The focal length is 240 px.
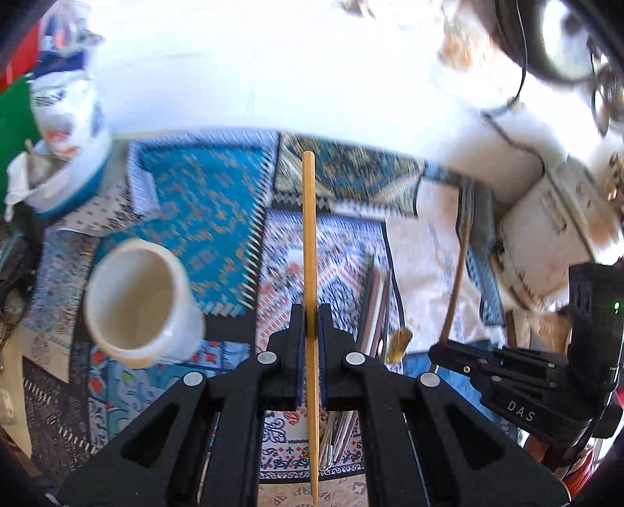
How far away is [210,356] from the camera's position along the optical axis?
0.673ft

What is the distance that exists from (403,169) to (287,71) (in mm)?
234

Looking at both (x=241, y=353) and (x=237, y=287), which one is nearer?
(x=241, y=353)

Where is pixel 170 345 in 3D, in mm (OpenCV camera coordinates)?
(-95, 63, 131)

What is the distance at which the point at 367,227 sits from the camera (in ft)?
1.109

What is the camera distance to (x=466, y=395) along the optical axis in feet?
0.761

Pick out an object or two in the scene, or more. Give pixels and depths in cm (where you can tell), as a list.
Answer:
- patterned cloth (203, 203): 29.5 cm
- white cup (140, 304): 16.5 cm
- blue-rimmed white tub (66, 183)
- white box (546, 234)
- pale wooden chopstick (309, 234): 13.2 cm

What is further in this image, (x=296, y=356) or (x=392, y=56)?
(x=392, y=56)

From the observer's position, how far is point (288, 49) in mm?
211

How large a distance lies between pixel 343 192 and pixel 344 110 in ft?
0.418

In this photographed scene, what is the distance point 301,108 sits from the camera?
0.287 m

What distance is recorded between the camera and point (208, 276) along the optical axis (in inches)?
9.75

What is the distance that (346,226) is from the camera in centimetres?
32.9

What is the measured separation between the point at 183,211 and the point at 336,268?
0.697 feet

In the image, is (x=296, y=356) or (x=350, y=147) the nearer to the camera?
(x=296, y=356)

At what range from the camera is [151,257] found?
0.153 metres

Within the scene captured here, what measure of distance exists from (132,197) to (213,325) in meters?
0.191

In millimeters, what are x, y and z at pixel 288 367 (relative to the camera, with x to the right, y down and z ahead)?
(-8, 41, 76)
